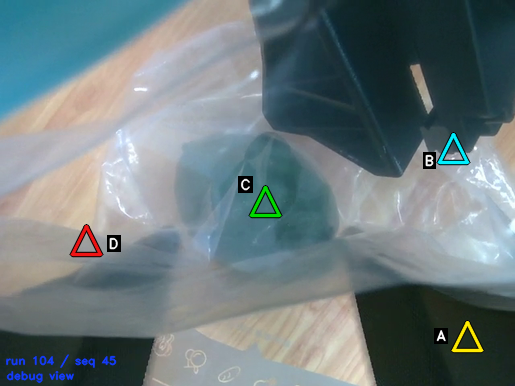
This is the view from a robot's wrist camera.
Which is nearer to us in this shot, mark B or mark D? Mark B.
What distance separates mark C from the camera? 18.5 cm.
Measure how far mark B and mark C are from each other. 11.8 cm.
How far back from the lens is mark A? 6.3 cm.
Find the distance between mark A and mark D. 19.6 cm.
